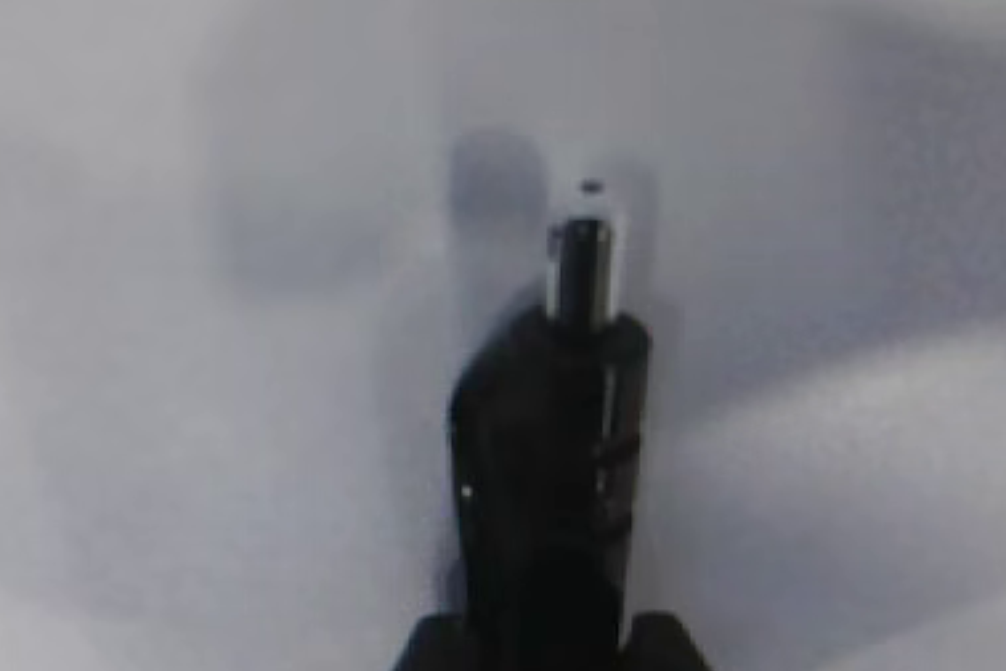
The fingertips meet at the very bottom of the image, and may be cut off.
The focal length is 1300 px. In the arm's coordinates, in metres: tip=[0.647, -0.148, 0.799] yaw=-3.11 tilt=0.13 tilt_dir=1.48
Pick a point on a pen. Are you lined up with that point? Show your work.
Pen: at (556, 592)
Going straight down, the gripper lands at: (538, 655)
Offset right in the image ≈ 0.001 m
Offset up in the image ≈ 0.014 m
Image right, in the arm's axes = (cos(yaw), sin(yaw)) = (cos(-3.11), sin(-3.11)) = (-1.000, -0.032)
Image up, in the arm's axes = (-sin(yaw), cos(yaw)) = (0.032, -1.000)
Move = offset right · image right + offset up · image up = 0.001 · (-1.000, -0.032) + 0.014 · (0.032, -1.000) = (-0.001, -0.014) m
Goal = tip + move = (0.647, -0.148) + (-0.001, -0.014) = (0.646, -0.162) m
Length of the move = √((-0.001)² + (-0.014)²) = 0.014 m
Lined up (within 0.02 m)? 0.014 < 0.02, so yes
